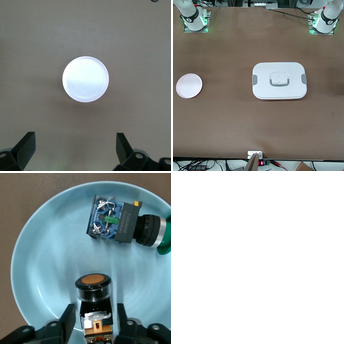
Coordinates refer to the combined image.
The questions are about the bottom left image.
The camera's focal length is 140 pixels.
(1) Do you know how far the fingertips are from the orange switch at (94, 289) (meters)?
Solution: Approximately 0.049 m
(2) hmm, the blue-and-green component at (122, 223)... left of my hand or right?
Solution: Right
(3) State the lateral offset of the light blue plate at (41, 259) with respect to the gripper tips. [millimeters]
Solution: Left 56 mm
